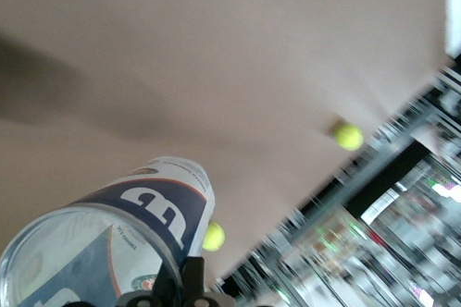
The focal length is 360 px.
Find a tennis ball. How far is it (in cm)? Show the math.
Position in the image: (215, 234)
Edges: (210, 251), (219, 224)
Size in pixels = sqrt((219 - 210)^2 + (251 - 224)^2) = 28 px
Physical size ≈ 7.3 cm
Depth = focal length * physical size / size in pixels = 360 * 7.3 / 28 = 93.9 cm
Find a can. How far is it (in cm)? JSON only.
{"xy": [97, 249], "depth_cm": 19.4}
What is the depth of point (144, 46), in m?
0.392
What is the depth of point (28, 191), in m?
0.446
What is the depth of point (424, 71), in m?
1.068
